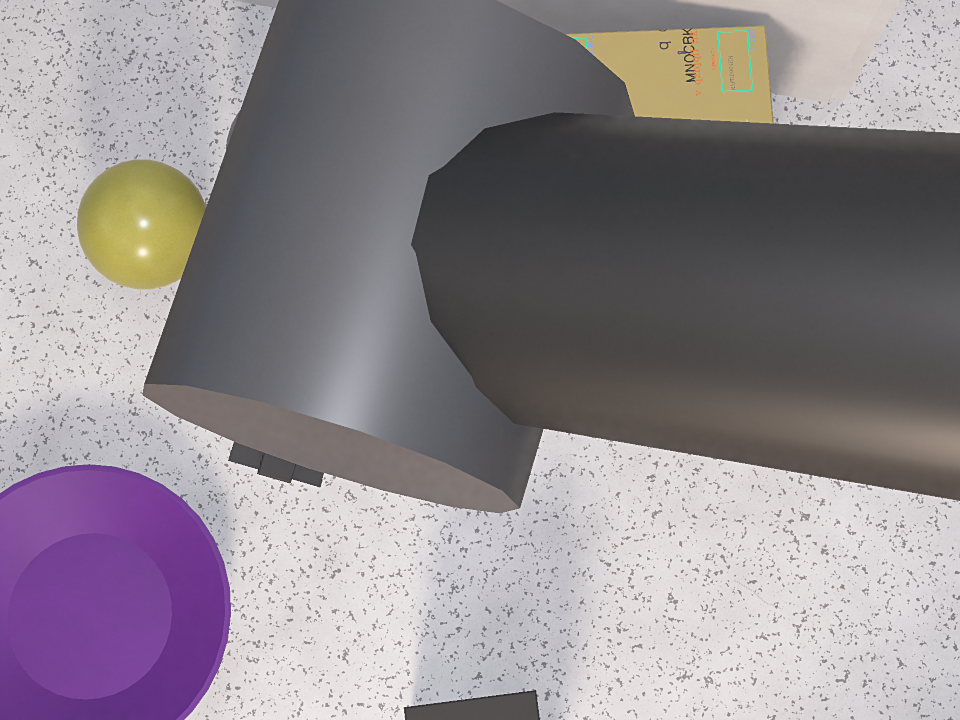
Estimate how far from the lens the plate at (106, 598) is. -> 0.840 m
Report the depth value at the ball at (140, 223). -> 0.819 m
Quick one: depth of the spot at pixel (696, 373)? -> 0.379 m
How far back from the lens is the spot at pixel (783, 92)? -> 0.896 m
